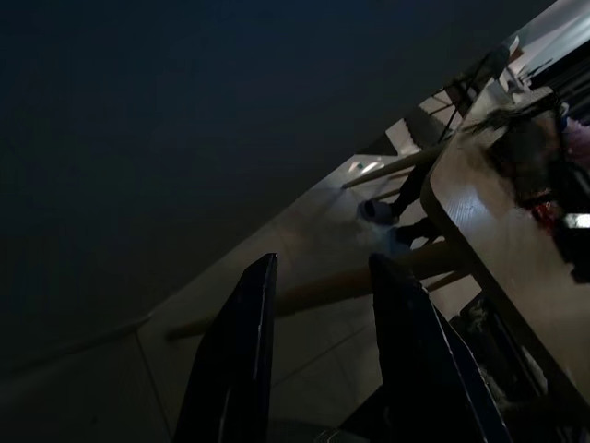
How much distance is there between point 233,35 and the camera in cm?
16.4

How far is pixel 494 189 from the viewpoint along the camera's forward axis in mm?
569

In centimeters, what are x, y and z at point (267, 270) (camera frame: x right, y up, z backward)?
(-0.7, -1.3, -9.8)

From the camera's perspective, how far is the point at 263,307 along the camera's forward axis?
83 mm

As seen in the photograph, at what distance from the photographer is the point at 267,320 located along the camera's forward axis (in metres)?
0.081

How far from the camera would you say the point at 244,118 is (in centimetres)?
22.9

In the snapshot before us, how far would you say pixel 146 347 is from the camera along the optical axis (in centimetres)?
78.5

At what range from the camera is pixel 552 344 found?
16.90 inches

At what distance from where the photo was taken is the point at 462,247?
409 millimetres

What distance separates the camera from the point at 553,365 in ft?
1.360
